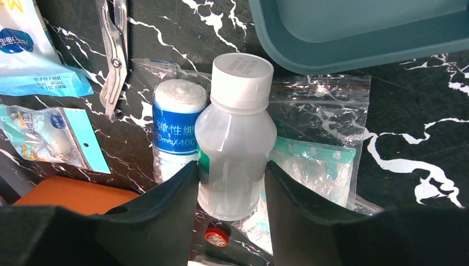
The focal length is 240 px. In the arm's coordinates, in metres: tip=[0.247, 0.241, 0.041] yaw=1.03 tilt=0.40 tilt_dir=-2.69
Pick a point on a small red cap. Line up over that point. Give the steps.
Small red cap: at (217, 238)
Going straight down, the gripper lands at: (231, 166)
Gap right in the image ≈ -0.023 m
Gap up in the image ≈ -0.132 m
Image right, in the arm's axes = (cos(yaw), sin(yaw)) = (cos(1.03), sin(1.03)) = (0.515, 0.857)
Image up, in the arm's axes = (-sin(yaw), cos(yaw)) = (-0.857, 0.515)
Move = gap right · image right + gap up · image up = -0.023 · (0.515, 0.857) + (-0.132) · (-0.857, 0.515) = (0.101, -0.088) m
Goal = tip + move = (0.247, 0.241) + (0.101, -0.088) = (0.348, 0.153) m
Length of the move = √(0.101² + (-0.088)²) = 0.134 m
Lined up already (within 0.02 m)? 0.134 ≥ 0.02, so no
